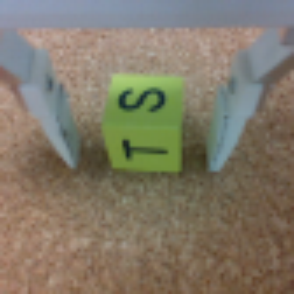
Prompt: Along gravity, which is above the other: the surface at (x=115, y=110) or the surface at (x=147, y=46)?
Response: surface at (x=115, y=110)

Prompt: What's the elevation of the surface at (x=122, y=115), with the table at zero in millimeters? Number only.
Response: 30

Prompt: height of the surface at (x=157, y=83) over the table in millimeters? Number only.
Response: 33

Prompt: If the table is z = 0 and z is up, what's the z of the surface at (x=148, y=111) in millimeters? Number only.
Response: 31

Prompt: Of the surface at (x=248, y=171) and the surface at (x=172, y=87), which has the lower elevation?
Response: surface at (x=248, y=171)

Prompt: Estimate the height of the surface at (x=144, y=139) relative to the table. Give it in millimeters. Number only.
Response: 19

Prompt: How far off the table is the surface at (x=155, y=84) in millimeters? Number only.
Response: 33

